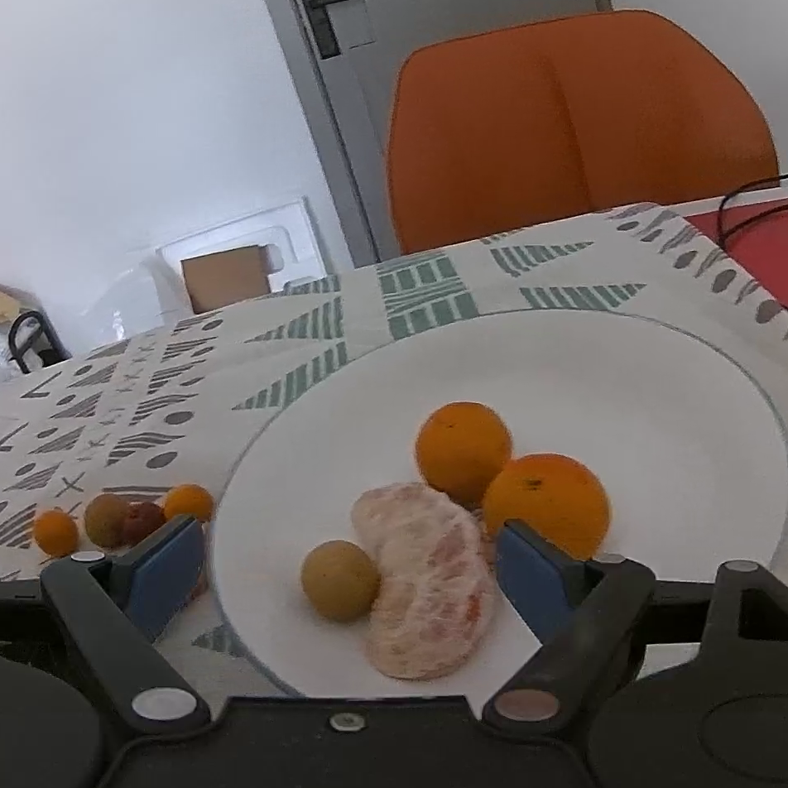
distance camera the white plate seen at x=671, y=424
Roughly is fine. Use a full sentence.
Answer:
The camera is separated from the white plate seen at x=671, y=424 by 21 centimetres.
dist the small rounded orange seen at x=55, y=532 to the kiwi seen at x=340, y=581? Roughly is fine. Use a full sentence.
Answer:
From the small rounded orange seen at x=55, y=532 to the kiwi seen at x=340, y=581 it is 17 centimetres.
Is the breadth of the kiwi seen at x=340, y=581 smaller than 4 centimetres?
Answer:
yes
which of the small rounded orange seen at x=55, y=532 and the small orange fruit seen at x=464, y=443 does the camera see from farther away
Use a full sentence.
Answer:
Between the small rounded orange seen at x=55, y=532 and the small orange fruit seen at x=464, y=443, the greater distance from the camera belongs to the small rounded orange.
